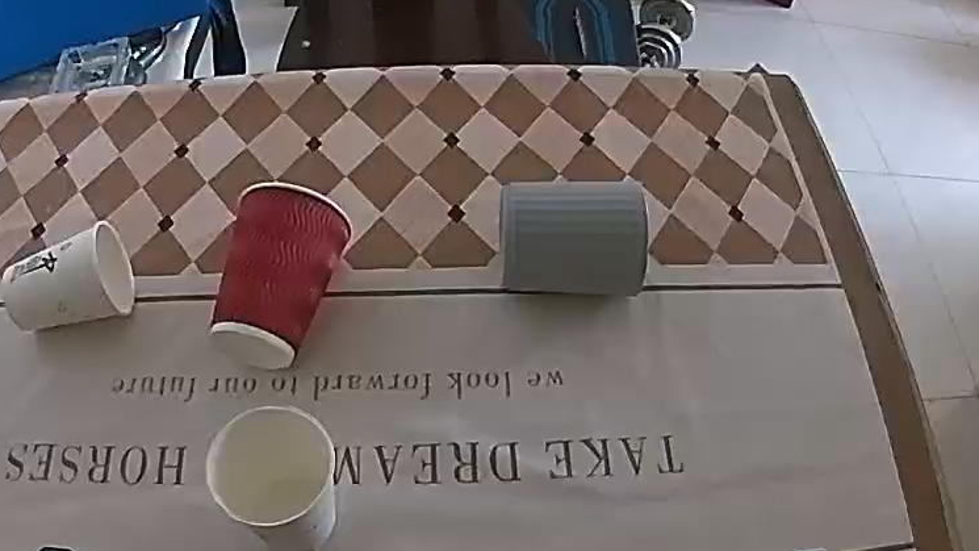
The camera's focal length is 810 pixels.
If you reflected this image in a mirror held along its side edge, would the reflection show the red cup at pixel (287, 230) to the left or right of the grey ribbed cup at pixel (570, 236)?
Right
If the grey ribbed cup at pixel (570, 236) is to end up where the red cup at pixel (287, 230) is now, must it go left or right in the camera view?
Left
